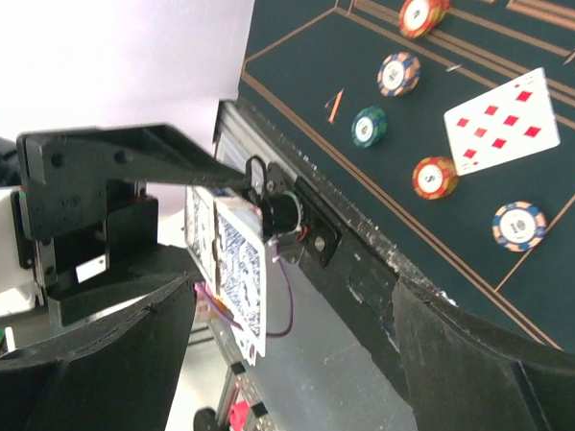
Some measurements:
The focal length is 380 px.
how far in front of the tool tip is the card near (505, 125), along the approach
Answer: 19.7 centimetres
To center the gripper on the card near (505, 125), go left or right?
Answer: Right
